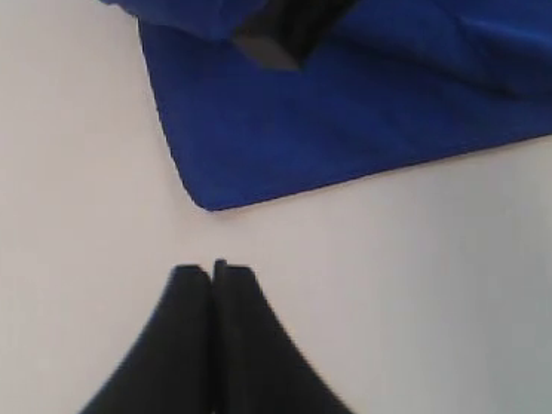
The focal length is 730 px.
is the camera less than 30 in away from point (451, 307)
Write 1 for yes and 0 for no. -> 1
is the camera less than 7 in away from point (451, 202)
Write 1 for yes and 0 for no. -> 0
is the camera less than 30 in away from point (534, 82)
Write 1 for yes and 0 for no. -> 1
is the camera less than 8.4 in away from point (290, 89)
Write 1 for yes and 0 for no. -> 0
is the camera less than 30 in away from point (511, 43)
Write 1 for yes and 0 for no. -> 1
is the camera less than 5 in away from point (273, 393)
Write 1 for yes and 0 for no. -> 1
